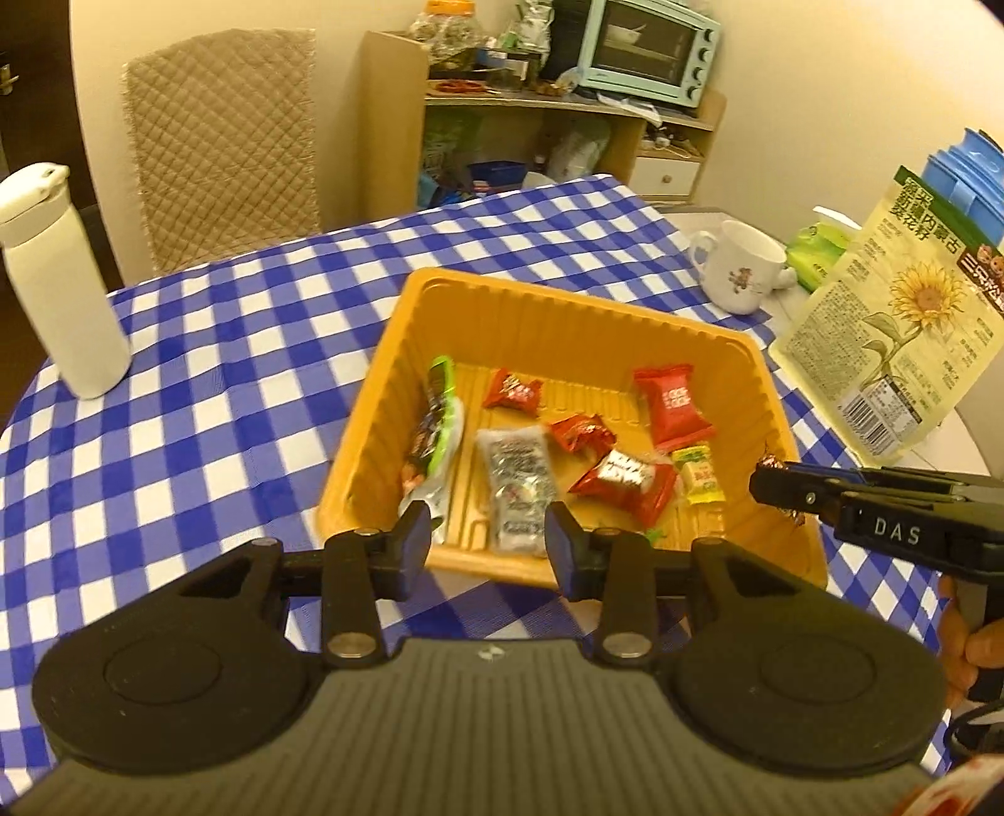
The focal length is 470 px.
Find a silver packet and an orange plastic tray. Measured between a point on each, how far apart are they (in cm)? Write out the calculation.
Silver packet: at (517, 486), depth ≈ 26.9 cm
Orange plastic tray: at (568, 305), depth ≈ 32.9 cm
Difference across the image ≈ 12.4 cm
Depth difference = 32.9 − 26.9 = 6.0 cm
Distance = √(difference across the image² + depth difference²) = √(12.4² + 6.0²) = 13.8 cm
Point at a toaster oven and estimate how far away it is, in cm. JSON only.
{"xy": [649, 46], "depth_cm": 92.3}
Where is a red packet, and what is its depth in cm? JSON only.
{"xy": [673, 402], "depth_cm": 32.8}
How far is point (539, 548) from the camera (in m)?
0.247
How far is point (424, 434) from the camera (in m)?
0.278
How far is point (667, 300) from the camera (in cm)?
46.4
